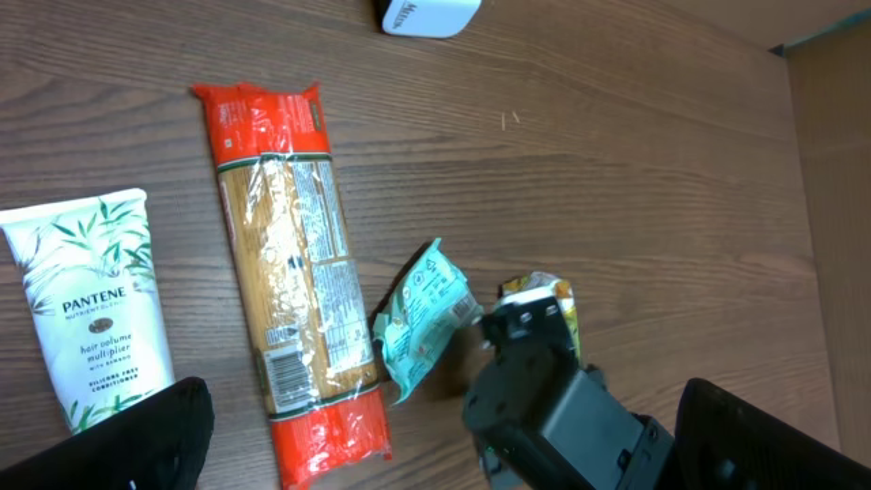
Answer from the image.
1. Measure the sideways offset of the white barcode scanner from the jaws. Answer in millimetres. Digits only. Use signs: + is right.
-19
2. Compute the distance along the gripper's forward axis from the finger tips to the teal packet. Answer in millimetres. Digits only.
244
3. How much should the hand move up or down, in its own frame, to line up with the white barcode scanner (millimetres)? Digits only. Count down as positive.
-81
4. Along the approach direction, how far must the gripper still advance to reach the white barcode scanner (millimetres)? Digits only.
379
